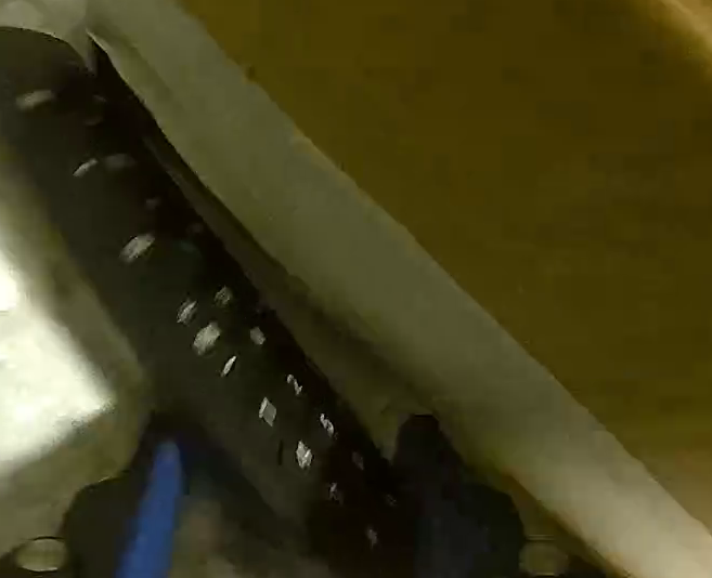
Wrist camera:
(1) How distant is the spot at [8, 316] from the spot at [323, 312] in centimetres? Roughly is fine. Say it as you would aloud.
Solution: Six centimetres
(2) How distant is the spot at [243, 168] from the spot at [78, 142] in centimetres? Roughly is fine. Say it as you would aloud.
Solution: Three centimetres
(3) How distant is the spot at [307, 570] from the spot at [184, 33] in centimetres? Roughly is fine. Say it as you would aloud.
Solution: Nine centimetres
(4) I want to know how far the spot at [208, 241] is from the camera. (in centimetres) Roughly is fine. Say it as you would aloud.
Solution: Eleven centimetres
